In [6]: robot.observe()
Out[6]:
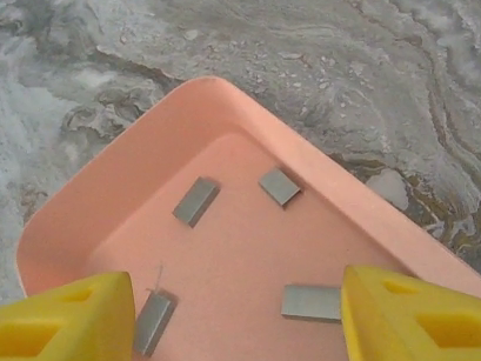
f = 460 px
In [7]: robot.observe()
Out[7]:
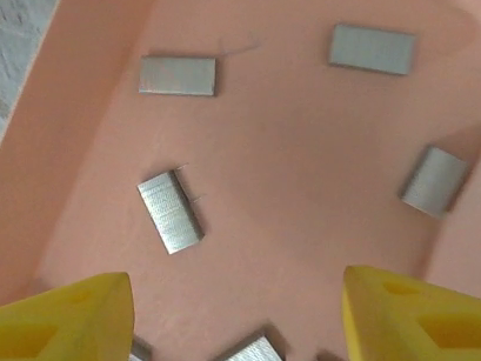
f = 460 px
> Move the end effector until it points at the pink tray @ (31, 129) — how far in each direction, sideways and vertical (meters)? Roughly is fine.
0.06 m to the left, 0.01 m up
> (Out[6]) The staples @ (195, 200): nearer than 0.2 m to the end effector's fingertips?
yes
